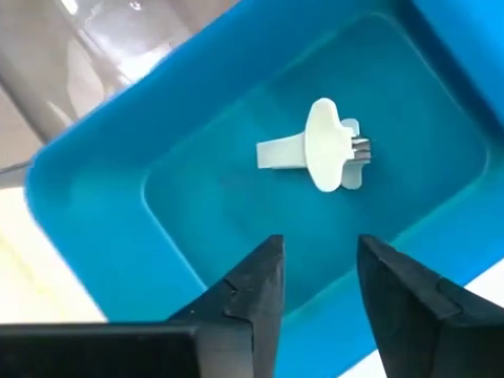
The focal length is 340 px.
right shift needed to reach the blue bin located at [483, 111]? Answer yes or no. -> yes
What's the depth to the blue bin (centimeters)? No need to be exact. Number only. -> 17
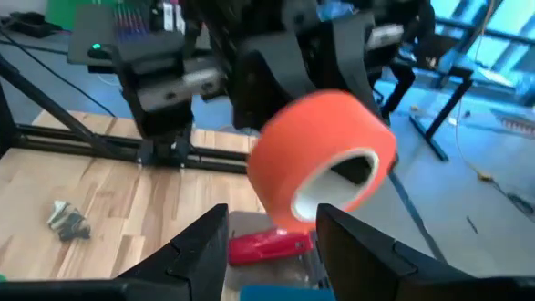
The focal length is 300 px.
right shift needed to reach the orange roll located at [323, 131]? Answer yes or no. -> yes
What's the depth to the orange roll (centimeters)? No need to be exact. Number only. -> 11
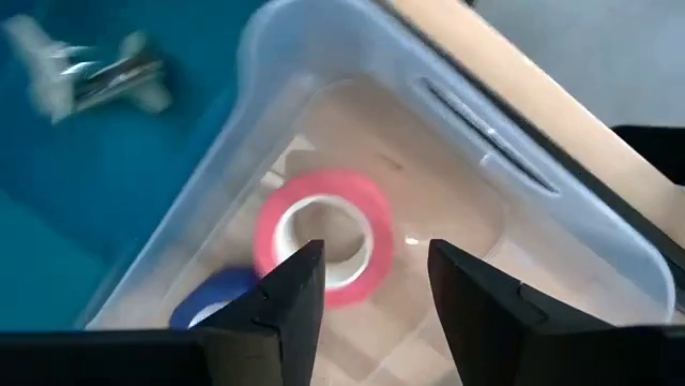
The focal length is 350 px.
right shift needed to reach the pink tape roll located at [338, 188]? Answer yes or no. -> no
What's the depth to the blue tape roll located at [231, 282] (centimeters)? No need to be exact. Number only. -> 17
